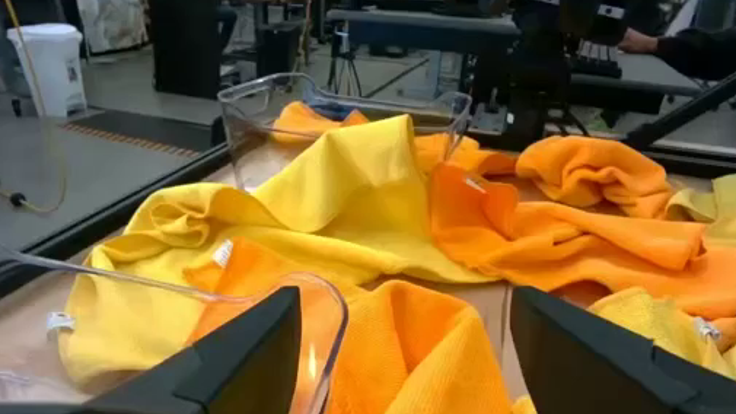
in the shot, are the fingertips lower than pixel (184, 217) yes
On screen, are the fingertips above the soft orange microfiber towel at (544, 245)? no
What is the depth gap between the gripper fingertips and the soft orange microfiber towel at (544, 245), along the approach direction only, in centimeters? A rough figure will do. around 27 centimeters
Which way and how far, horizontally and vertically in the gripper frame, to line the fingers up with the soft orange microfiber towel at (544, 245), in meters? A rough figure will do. 0.14 meters to the right, then 0.10 meters down
